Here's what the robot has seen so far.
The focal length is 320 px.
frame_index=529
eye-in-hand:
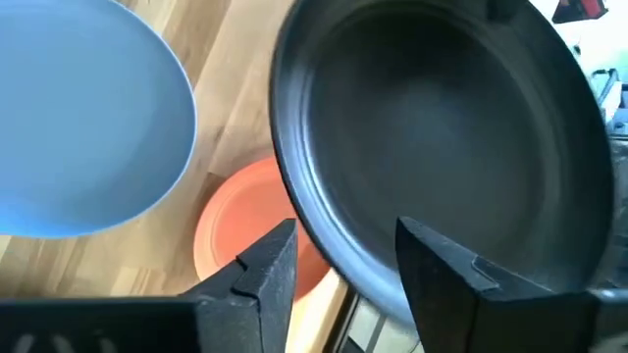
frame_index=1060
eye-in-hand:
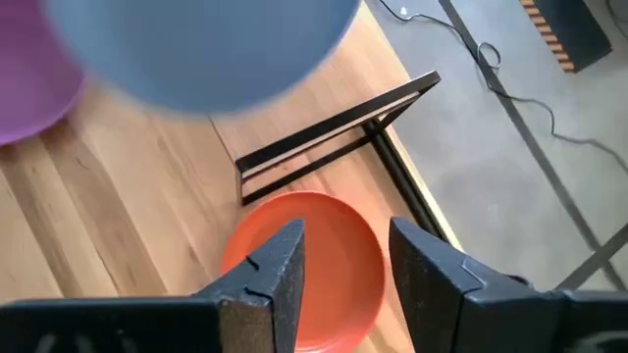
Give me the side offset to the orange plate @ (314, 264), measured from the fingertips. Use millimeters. left by 18 mm
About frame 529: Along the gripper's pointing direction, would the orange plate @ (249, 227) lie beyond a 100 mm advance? yes
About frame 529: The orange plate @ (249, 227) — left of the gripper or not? yes
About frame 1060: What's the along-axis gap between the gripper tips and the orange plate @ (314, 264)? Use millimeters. 241 mm
